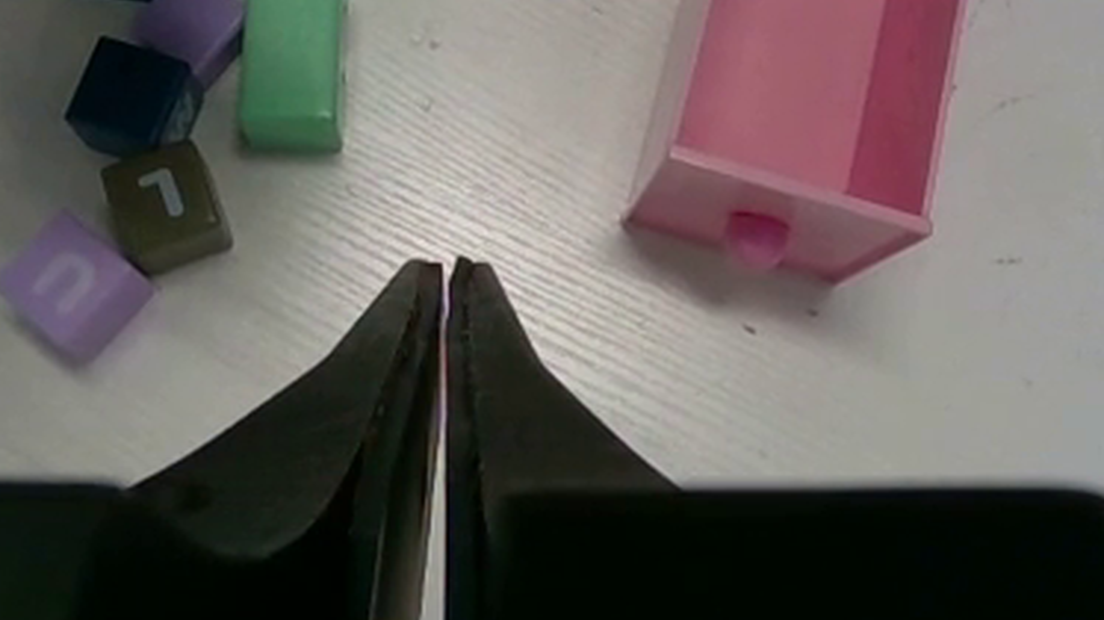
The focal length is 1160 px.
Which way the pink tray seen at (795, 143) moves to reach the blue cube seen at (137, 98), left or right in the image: left.
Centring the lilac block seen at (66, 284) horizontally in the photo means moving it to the right.
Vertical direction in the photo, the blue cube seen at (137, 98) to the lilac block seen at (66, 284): down.
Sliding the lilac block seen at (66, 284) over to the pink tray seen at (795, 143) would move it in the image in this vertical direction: up.
